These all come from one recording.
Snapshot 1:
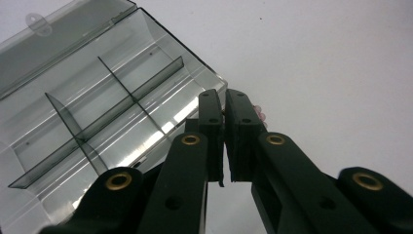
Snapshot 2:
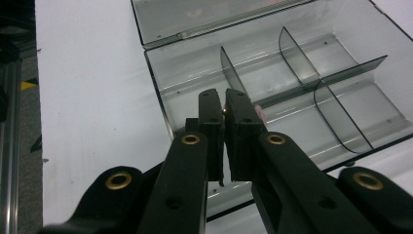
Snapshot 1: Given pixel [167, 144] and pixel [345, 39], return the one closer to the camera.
pixel [167, 144]
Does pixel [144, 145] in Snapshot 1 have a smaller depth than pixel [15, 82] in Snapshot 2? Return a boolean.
true
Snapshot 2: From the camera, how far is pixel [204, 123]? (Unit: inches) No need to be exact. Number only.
3
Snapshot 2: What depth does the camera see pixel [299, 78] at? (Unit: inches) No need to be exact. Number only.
7
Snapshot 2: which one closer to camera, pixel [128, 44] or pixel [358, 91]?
pixel [358, 91]
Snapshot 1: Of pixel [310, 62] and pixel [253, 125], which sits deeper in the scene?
pixel [310, 62]
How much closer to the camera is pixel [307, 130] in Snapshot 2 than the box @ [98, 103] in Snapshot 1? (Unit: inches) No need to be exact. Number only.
2
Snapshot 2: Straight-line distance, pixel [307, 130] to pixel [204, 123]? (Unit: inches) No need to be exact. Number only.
5
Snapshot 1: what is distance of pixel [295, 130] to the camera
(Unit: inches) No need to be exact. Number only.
8
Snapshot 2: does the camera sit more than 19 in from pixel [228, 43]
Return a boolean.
false
